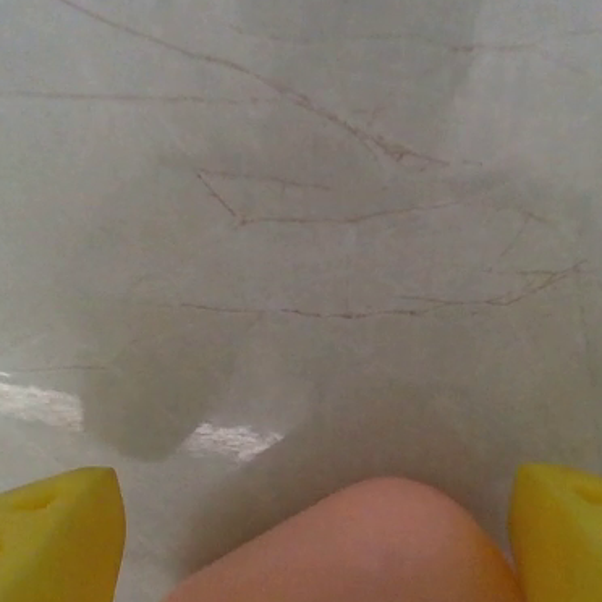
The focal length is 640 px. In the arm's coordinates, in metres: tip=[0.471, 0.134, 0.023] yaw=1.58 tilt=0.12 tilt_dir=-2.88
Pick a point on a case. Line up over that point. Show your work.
Case: pixel (343, 565)
Going straight down, the gripper lands at: (313, 499)
Gap right in the picture ≈ 0.005 m
Gap up in the picture ≈ -0.002 m
Picture right, in the arm's axes = (cos(yaw), sin(yaw)) = (cos(1.58), sin(1.58)) = (-0.009, 1.000)
Picture up, in the arm's axes = (-sin(yaw), cos(yaw)) = (-1.000, -0.009)
Move = gap right × picture right + gap up × picture up = 0.005 × (-0.009, 1.000) + (-0.002) × (-1.000, -0.009) = (0.002, 0.005) m
Goal = tip + move = (0.471, 0.134) + (0.002, 0.005) = (0.473, 0.139) m
Distance to move = √(0.002² + 0.005²) = 0.005 m
Lined up to begin with (within 0.02 m)? 0.005 < 0.02, so yes
